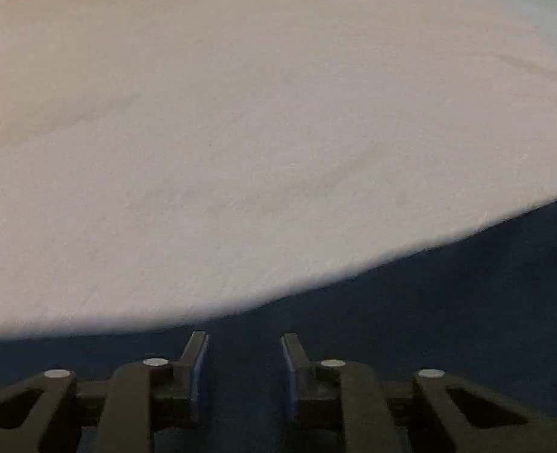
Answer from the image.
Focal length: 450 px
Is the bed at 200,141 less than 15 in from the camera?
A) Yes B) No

A

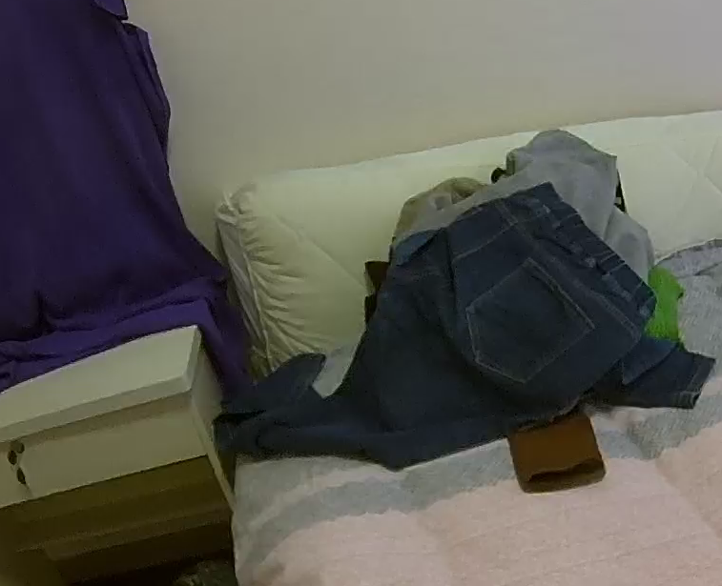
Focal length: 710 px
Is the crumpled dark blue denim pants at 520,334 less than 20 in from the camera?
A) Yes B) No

B

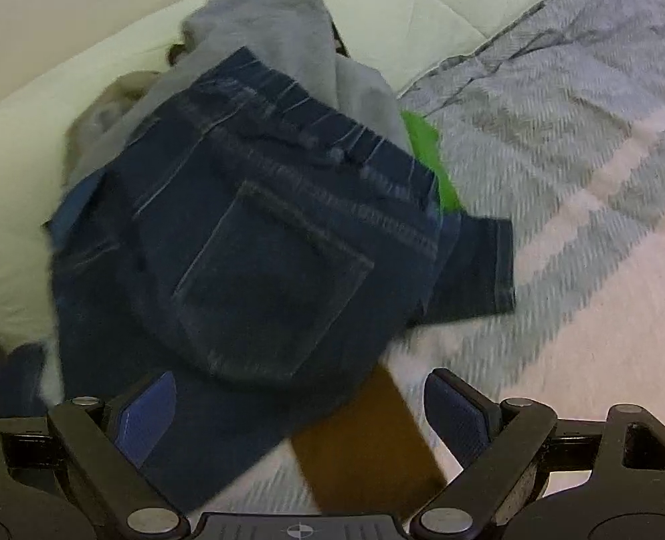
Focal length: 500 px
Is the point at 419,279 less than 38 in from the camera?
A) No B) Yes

B

